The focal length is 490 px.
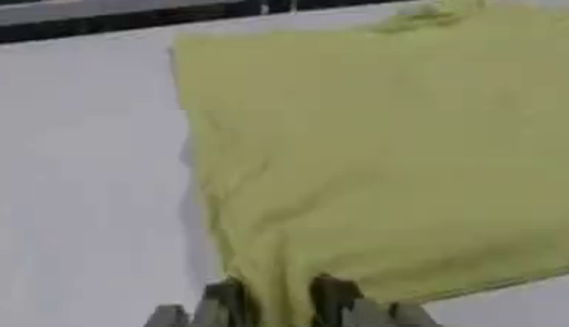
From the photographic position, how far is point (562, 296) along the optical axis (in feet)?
0.761

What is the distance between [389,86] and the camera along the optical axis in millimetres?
393

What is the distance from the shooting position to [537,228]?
26.0cm

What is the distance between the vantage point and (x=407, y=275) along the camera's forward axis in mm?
228

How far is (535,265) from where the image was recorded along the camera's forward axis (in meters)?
0.247
